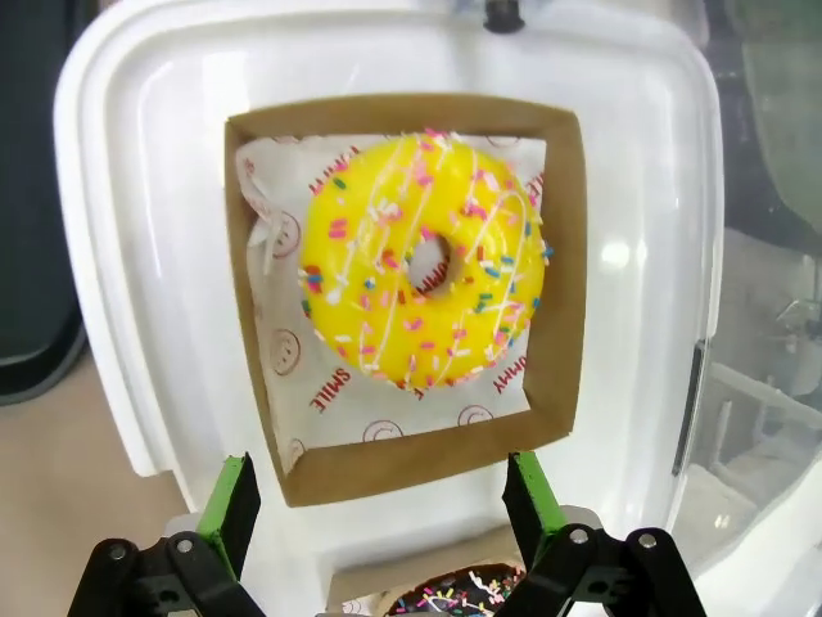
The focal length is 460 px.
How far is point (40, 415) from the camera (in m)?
0.158
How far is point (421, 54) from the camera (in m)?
0.167
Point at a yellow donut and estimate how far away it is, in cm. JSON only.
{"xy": [412, 189], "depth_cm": 14.6}
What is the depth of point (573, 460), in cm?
25.5
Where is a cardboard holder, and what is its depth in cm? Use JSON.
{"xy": [332, 474], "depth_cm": 17.9}
